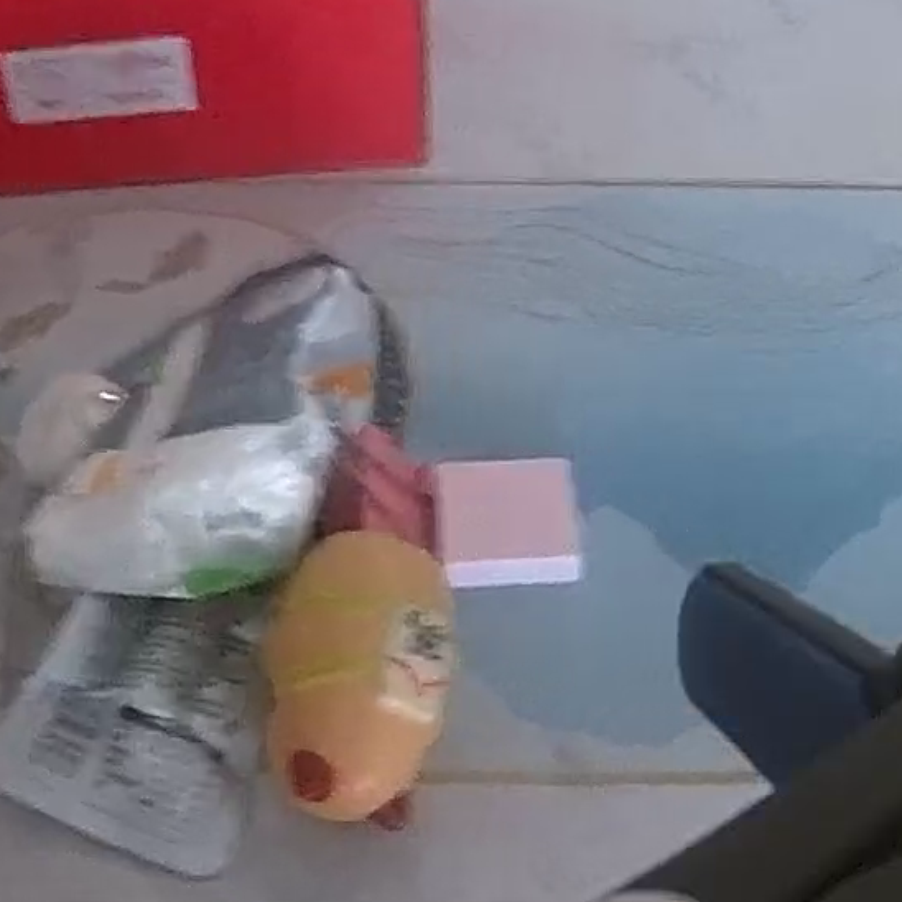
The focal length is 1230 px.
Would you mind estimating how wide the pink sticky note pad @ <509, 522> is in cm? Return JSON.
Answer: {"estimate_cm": 4.3}
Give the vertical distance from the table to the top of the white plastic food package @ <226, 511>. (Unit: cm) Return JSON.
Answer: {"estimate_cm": 7.5}
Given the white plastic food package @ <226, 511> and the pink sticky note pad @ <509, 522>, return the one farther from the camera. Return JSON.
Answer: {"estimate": "pink sticky note pad"}
